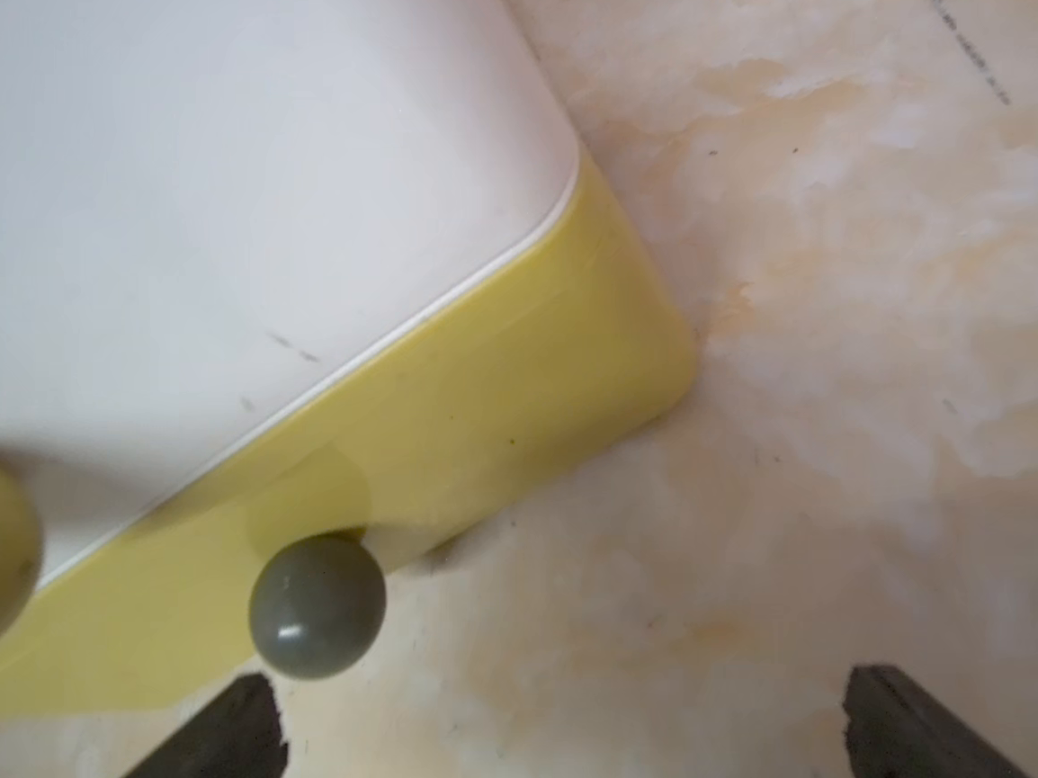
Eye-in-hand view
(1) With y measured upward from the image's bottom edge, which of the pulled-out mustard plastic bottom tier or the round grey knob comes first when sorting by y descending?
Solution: The pulled-out mustard plastic bottom tier
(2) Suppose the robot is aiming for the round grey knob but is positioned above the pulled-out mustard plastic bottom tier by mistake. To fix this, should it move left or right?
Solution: Left
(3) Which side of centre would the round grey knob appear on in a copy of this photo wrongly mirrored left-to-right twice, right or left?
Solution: Left
